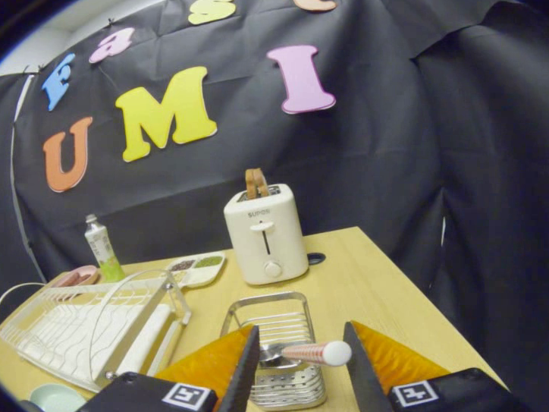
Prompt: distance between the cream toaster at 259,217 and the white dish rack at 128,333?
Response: 26.7 cm.

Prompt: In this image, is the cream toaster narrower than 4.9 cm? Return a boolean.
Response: False

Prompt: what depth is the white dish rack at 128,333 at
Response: 18.9 cm.

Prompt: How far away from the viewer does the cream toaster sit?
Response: 37.4 cm.

